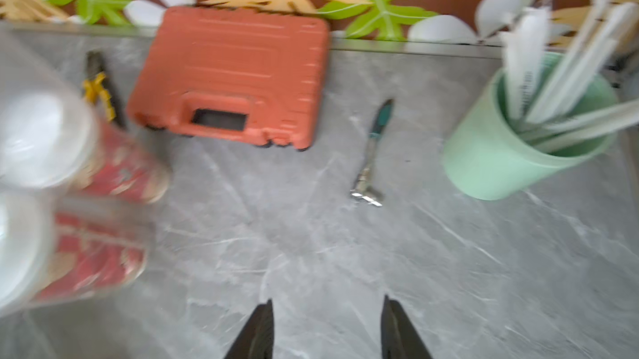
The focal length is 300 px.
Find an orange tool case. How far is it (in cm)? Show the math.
Pixel: (236, 67)
Edge pixels: (146, 61), (321, 86)
Apparent size = sqrt((321 - 146)^2 + (86 - 61)^2) = 177 px
True size ≈ 26.4 cm
Depth = focal length * true size / apparent size = 300 * 26.4 / 177 = 44.7 cm
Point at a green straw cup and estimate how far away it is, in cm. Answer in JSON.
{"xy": [490, 163], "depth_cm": 31.7}
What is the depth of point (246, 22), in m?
0.457
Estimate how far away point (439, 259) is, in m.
0.382
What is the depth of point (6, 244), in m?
0.237
